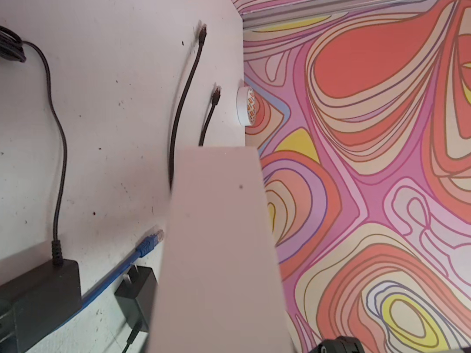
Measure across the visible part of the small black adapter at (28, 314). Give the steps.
Real size: about 4.0 cm
Opposite edges: (10, 280), (41, 339)
Size in the image = sqrt((41 - 10)^2 + (339 - 280)^2) = 67 px
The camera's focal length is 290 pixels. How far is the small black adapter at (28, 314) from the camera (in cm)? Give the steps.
Depth = focal length * real size / size in the image = 290 * 4.0 / 67 = 17.3 cm
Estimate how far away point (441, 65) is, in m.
0.660
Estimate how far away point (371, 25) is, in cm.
72.2
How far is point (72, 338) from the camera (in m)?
0.236
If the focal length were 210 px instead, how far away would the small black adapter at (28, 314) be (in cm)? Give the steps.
Depth = focal length * real size / size in the image = 210 * 4.0 / 67 = 12.5 cm
